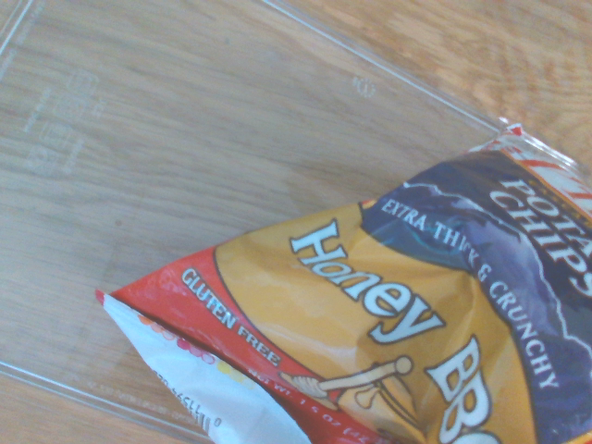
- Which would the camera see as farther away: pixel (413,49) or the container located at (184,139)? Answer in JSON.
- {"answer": "pixel (413,49)"}
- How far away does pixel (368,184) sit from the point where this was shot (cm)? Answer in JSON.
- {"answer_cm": 21.1}
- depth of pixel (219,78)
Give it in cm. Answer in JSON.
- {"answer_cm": 20.1}
